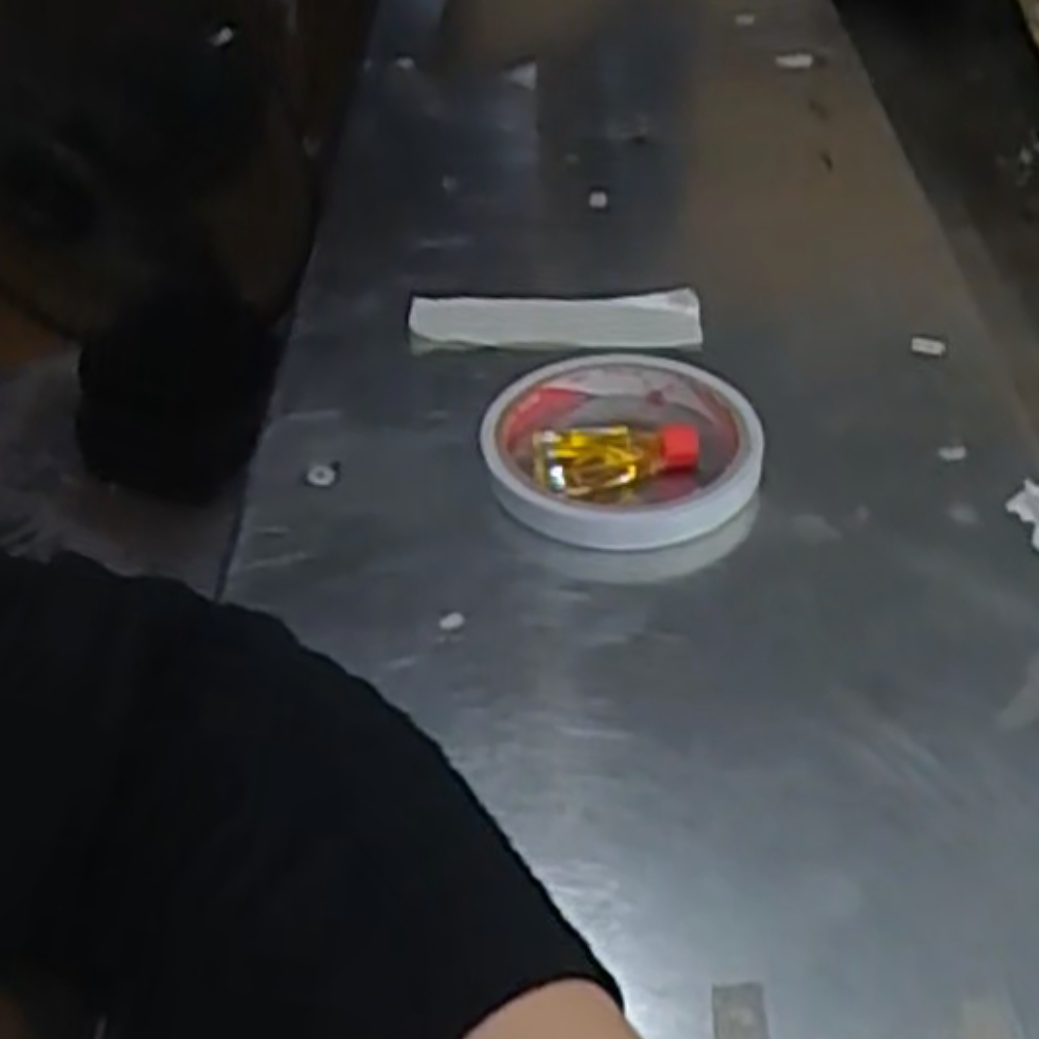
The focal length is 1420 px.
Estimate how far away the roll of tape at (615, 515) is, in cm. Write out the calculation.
Edge pixels: (479, 449), (766, 449)
True size ≈ 9.5 cm
Size in the image = 766 - 479 = 287 px
Depth = focal length · true size / size in the image = 1420 · 9.5 / 287 = 47.0 cm
